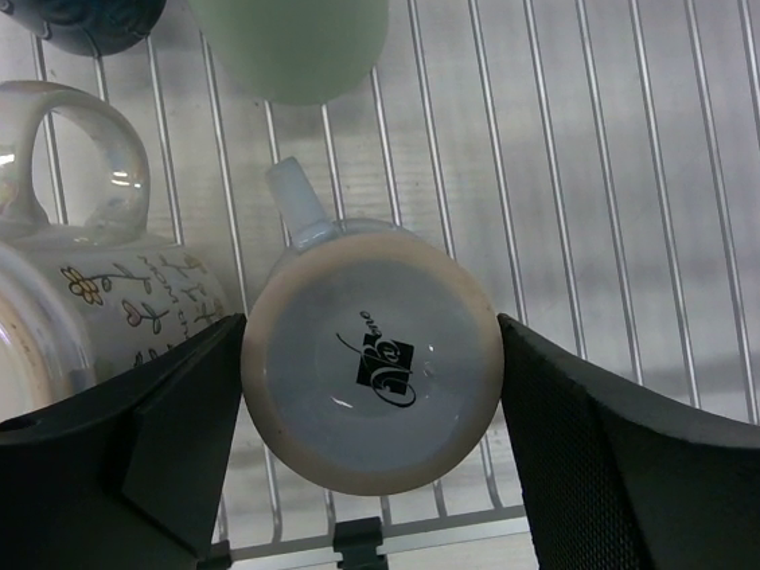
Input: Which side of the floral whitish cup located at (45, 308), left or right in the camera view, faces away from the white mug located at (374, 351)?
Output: left
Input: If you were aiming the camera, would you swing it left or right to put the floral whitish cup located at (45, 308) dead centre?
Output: left
